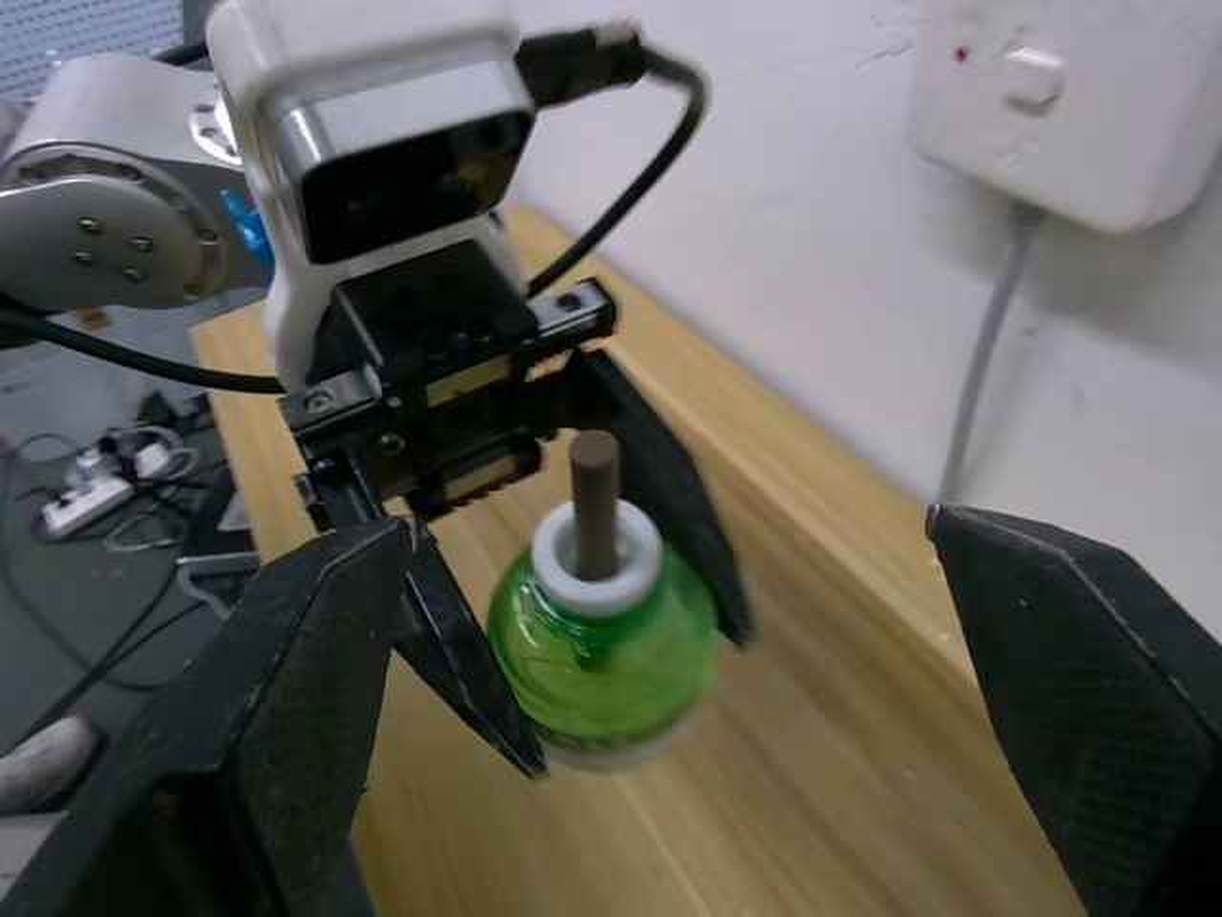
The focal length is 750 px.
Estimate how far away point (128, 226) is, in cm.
20.0
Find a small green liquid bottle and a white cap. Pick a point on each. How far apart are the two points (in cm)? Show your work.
Small green liquid bottle: pixel (608, 660), depth ~ 13.1 cm
White cap: pixel (638, 543), depth ~ 13.7 cm
Difference in the image plane ~ 2.1 cm
Depth difference = 13.7 - 13.1 = 0.6 cm
Total distance = sqrt(difference in the image plane**2 + depth difference**2) = sqrt(2.1**2 + 0.6**2) = 2.2 cm
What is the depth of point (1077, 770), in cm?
7.1
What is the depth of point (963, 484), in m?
0.367
